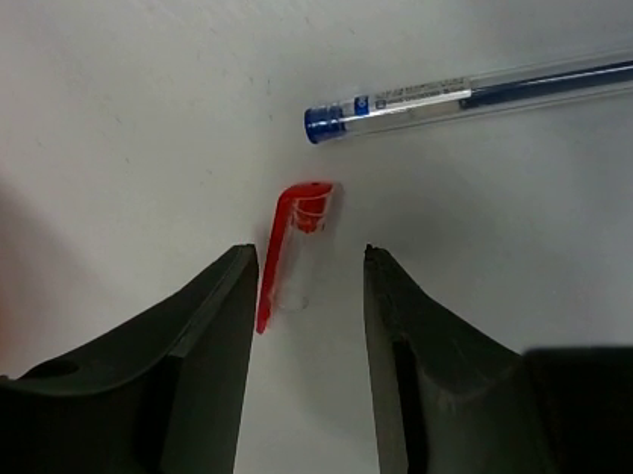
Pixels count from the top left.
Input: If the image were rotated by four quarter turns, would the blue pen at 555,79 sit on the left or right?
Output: Right
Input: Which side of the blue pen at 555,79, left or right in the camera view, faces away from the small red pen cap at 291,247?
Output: Right
